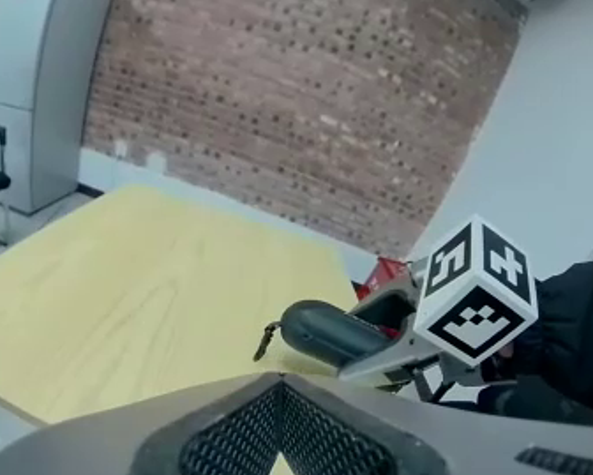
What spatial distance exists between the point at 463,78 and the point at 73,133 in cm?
259.3

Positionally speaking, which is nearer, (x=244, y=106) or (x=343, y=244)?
(x=244, y=106)

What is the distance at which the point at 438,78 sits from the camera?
1.459m

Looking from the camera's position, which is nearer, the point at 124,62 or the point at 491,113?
the point at 124,62

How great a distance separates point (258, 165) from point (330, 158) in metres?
0.470

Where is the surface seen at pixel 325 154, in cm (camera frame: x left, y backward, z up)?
(-19.0, -167.0, 53.3)

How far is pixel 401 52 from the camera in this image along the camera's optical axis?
4.573ft

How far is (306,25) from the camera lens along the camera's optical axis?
1326 millimetres

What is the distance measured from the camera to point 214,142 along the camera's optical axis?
1.612 metres

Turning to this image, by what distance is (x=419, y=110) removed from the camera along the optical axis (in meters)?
1.551

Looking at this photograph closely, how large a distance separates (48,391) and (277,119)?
165.9 cm

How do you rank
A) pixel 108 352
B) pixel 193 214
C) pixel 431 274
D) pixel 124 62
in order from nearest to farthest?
pixel 431 274 < pixel 108 352 < pixel 193 214 < pixel 124 62

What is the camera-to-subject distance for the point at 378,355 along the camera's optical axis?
22.9cm

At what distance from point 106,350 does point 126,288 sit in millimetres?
104

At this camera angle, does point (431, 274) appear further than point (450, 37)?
No

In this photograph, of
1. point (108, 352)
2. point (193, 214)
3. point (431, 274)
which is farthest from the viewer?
point (193, 214)

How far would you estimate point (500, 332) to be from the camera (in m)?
0.156

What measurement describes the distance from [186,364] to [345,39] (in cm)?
176.5

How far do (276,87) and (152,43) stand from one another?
33.07 inches

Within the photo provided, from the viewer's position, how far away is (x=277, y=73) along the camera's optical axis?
1.446 m

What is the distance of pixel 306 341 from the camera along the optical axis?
262 mm

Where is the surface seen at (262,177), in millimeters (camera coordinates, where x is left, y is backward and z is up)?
(225, -1724, 399)

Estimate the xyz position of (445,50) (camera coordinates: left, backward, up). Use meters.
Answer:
(-0.954, -1.377, 1.174)
